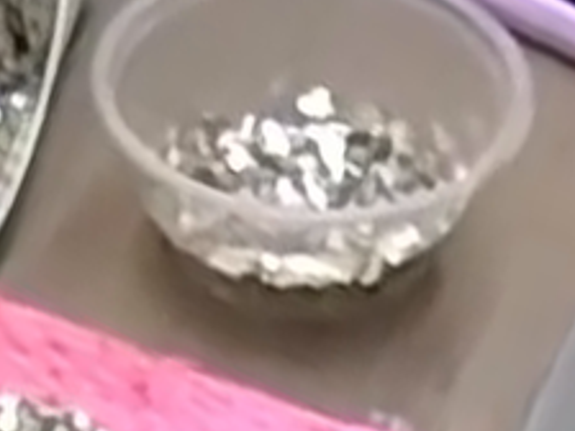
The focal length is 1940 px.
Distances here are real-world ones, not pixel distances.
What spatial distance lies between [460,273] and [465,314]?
14 millimetres

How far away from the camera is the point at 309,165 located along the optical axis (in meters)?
0.519

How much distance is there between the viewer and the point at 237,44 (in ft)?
1.746

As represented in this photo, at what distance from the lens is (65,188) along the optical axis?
522 millimetres

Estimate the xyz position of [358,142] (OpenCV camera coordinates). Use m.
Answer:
(0.019, -0.020, 0.525)

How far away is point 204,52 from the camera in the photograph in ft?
1.751

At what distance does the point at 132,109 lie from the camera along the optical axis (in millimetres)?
535

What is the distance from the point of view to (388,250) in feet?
1.570

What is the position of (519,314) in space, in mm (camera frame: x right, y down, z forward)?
(58, 24, 492)

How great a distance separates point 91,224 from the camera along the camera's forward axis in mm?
515

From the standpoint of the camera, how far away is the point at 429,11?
1.700ft

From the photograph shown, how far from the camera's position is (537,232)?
51.8 centimetres

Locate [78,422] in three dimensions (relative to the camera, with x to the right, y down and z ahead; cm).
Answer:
(-4.8, 4.7, 44.3)
